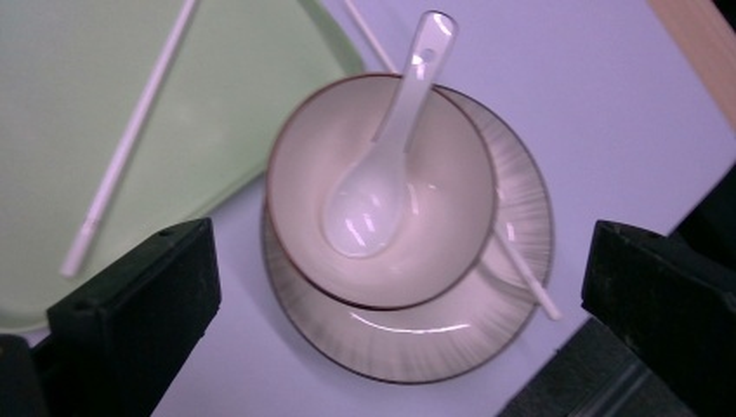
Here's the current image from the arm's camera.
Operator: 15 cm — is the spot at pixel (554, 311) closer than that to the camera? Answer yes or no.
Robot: No.
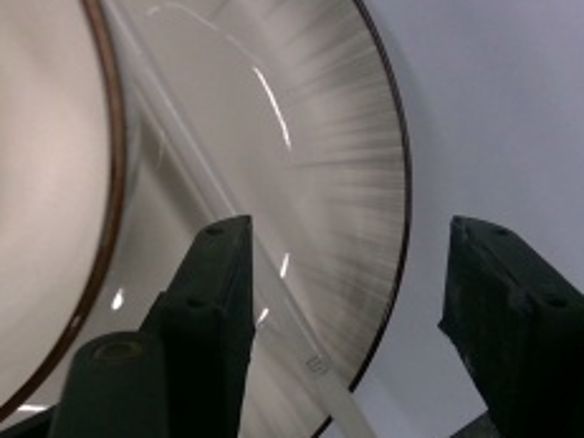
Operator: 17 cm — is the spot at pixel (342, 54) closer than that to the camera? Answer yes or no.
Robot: Yes.
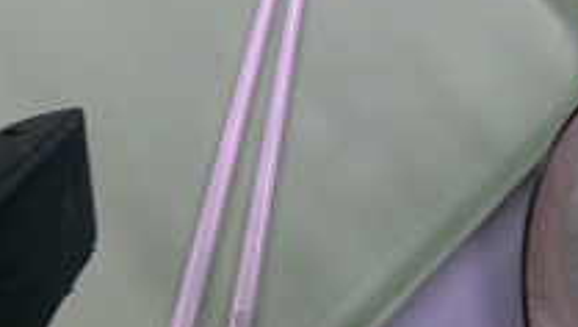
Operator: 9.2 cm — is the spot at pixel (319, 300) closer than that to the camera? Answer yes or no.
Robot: No.
